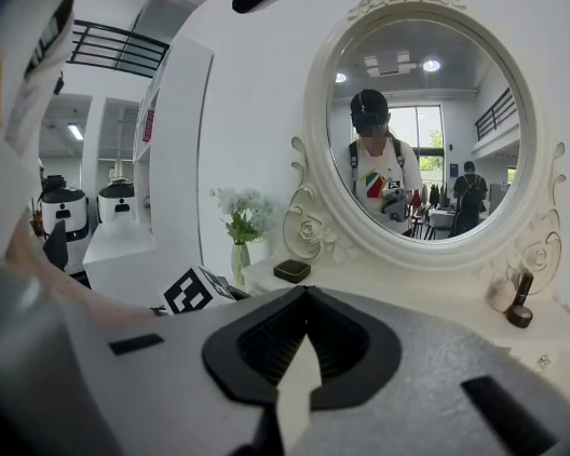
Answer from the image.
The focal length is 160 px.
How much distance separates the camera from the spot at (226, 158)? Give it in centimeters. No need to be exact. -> 62 centimeters from the camera.
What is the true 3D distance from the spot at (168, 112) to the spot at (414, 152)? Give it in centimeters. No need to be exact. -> They're about 101 centimeters apart.
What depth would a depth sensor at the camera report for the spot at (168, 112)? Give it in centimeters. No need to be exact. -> That's 61 centimeters.
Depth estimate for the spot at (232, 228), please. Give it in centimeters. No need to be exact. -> Looks like 44 centimeters.
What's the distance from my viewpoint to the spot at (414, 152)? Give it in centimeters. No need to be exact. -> Around 25 centimeters.
